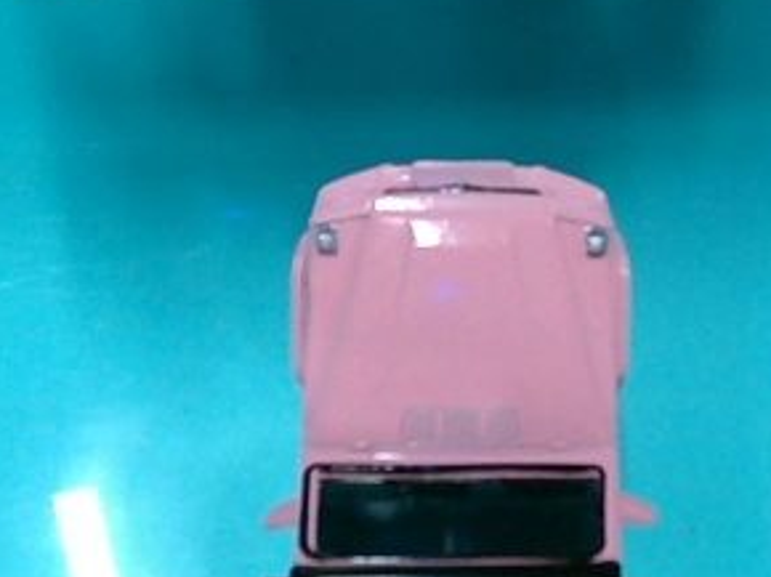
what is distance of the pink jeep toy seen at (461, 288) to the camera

about 158mm

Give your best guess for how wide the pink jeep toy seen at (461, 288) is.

about 51mm

